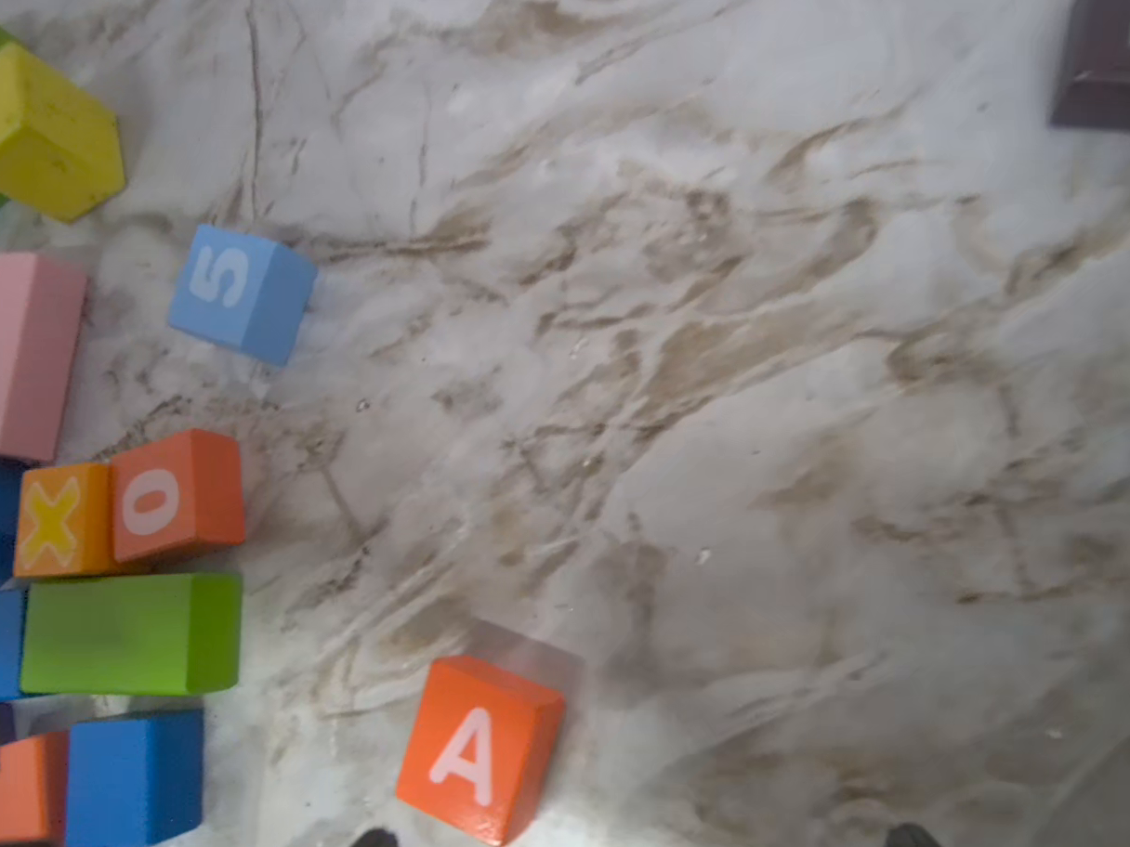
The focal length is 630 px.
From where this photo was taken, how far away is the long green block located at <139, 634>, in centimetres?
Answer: 16.4 centimetres.
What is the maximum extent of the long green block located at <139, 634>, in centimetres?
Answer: 6.1 centimetres.
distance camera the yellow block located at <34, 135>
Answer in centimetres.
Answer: 18.4 centimetres.
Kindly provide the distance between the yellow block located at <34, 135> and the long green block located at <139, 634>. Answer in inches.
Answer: 5.6 inches.
